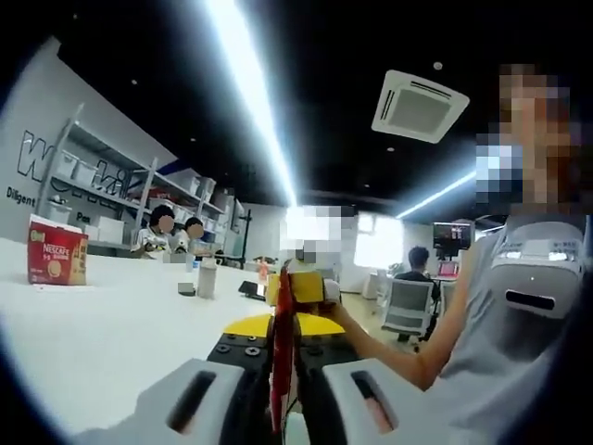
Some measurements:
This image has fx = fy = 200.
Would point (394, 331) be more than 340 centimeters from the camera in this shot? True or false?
false
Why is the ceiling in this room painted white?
The ceiling is actually black, not white.
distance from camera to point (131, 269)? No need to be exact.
78 centimeters
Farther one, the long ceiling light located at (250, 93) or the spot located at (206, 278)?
the long ceiling light
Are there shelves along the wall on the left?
Yes, there are.
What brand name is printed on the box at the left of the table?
The box has the name Nescafé printed on it.
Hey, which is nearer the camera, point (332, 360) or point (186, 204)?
point (332, 360)
